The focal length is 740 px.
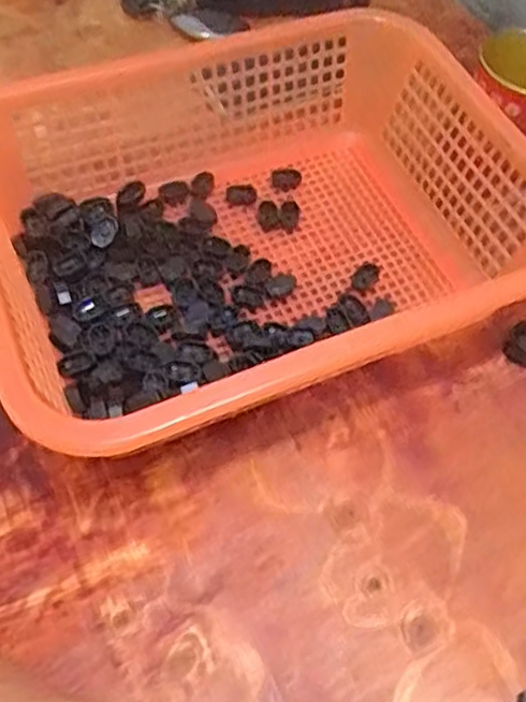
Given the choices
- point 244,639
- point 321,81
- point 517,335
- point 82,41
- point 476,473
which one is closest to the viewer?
point 244,639

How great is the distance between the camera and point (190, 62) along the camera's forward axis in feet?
1.547

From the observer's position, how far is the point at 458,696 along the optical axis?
370 mm

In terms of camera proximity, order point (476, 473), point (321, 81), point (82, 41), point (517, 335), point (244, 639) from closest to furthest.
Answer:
point (244, 639), point (476, 473), point (517, 335), point (321, 81), point (82, 41)

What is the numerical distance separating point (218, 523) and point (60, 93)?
0.900ft

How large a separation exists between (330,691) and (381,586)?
5.7 centimetres

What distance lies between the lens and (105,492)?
416 mm

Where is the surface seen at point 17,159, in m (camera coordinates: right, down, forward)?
(-0.157, -0.123, 0.470)

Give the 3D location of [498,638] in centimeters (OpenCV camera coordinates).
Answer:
(11.9, 14.5, 38.5)

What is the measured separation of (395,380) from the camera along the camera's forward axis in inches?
18.17

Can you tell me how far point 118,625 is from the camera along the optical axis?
1.239ft

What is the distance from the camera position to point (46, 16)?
0.611 meters

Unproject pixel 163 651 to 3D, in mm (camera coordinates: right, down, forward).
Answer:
(-48, 145, 372)

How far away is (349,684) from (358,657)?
13 mm

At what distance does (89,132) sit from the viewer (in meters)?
0.482

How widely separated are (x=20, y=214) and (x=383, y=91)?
270 mm

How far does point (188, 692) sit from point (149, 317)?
0.211 meters

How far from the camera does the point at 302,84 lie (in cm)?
52.4

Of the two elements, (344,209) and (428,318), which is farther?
(344,209)

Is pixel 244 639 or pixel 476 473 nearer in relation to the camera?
pixel 244 639

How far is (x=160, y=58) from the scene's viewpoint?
46.6cm

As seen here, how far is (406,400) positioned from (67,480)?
0.203m
